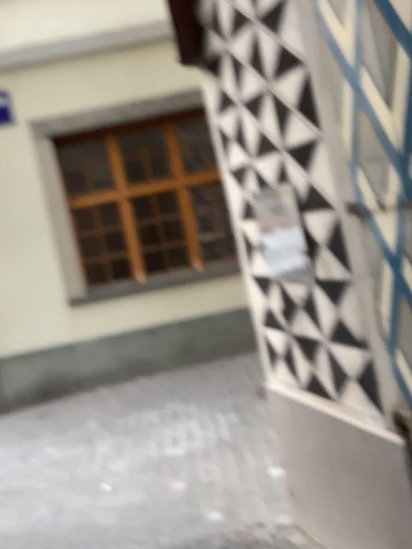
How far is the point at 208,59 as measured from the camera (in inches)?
156

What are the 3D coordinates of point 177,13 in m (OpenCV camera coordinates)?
(-0.14, -1.31, 4.16)

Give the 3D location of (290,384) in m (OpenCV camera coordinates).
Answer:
(0.38, 0.50, 3.84)

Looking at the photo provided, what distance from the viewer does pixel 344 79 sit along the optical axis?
2678 millimetres

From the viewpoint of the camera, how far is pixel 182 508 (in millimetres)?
4831

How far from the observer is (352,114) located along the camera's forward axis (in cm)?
269

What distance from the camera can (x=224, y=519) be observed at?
4.49m

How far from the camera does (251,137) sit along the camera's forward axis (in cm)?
368

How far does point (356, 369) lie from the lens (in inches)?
125

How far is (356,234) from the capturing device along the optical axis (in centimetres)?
289

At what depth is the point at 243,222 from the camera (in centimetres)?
400

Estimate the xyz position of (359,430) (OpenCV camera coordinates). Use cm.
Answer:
(59, 60, 323)
